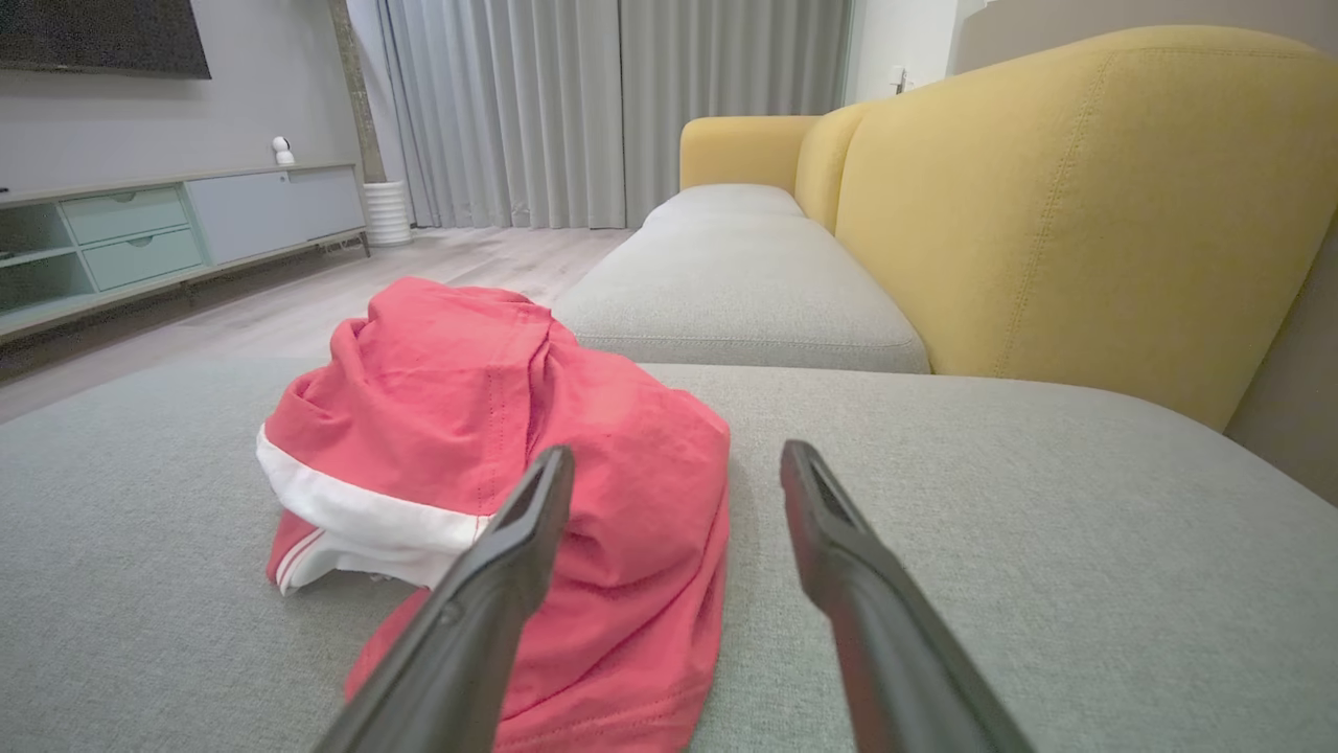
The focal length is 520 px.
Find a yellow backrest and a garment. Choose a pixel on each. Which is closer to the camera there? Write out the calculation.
Yellow backrest: pixel (1089, 189), depth ≈ 49.3 cm
Garment: pixel (462, 385), depth ≈ 21.8 cm
Comparison: 21.8 < 49.3
Answer: garment
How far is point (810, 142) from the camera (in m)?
2.272
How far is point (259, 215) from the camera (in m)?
2.266
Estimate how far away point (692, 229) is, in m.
1.255
